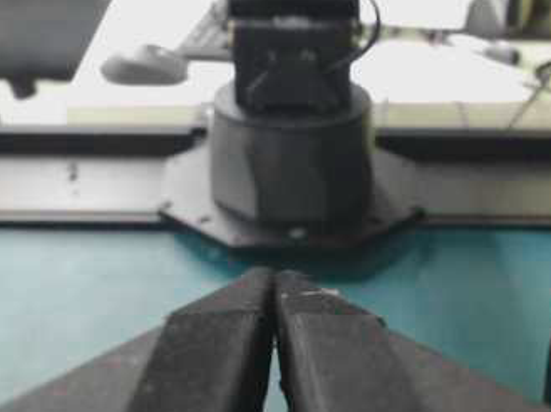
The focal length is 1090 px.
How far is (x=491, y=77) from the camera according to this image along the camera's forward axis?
3.741 feet

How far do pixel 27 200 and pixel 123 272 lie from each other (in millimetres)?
135

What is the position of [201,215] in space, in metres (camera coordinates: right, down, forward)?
(-0.050, 0.006, 0.745)

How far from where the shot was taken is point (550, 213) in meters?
0.80

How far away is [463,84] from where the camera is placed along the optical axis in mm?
1122

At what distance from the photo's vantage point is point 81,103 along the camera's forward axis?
3.467 feet

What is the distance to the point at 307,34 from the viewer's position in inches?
25.66

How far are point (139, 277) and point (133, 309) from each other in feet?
0.13

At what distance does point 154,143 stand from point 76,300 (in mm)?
234

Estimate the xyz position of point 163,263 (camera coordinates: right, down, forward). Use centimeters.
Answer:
(-7.6, 3.9, 73.5)

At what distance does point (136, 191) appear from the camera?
83.3cm

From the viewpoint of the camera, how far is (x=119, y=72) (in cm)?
111.1

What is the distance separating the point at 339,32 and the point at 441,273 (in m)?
0.18

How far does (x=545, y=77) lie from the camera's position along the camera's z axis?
1141 millimetres

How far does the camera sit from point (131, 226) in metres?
0.78

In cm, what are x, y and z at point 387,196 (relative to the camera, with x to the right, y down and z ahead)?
(8.0, -0.7, 77.4)
